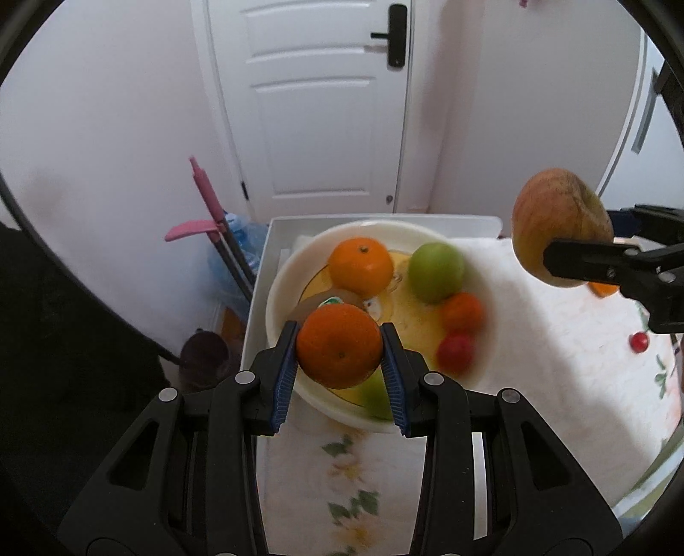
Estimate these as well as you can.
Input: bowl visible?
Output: yes
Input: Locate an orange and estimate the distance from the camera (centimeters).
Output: (340, 345), 9.2 cm
